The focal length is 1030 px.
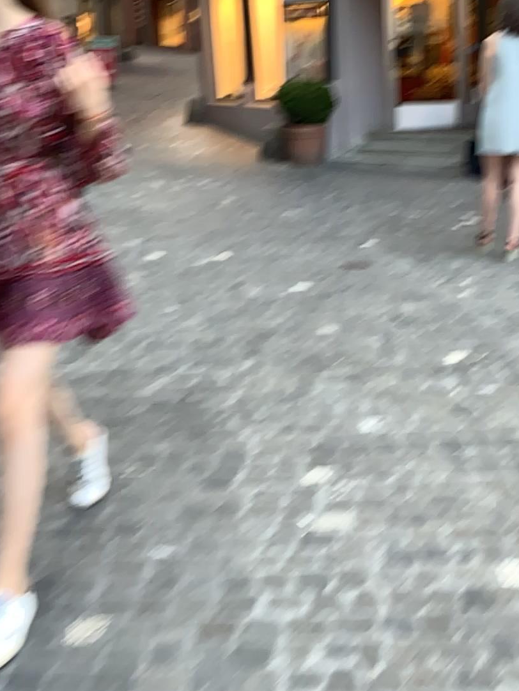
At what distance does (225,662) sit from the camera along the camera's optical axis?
2.33 meters

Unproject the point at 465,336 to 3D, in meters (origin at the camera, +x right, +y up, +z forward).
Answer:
(0.93, 0.04, 4.63)

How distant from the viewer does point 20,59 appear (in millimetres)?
2495

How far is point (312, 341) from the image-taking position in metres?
4.62

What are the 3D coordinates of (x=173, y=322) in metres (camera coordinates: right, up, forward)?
(-0.41, 0.11, 4.93)

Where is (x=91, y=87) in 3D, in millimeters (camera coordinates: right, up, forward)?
(-410, 628, 2484)

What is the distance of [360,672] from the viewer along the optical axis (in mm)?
2270

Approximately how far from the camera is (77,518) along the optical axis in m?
3.05

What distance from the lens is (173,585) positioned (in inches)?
105

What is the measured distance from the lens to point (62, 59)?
8.11 feet

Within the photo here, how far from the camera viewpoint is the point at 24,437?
278 cm

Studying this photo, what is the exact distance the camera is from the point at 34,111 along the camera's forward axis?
2.52 m

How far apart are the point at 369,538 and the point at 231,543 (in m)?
0.38
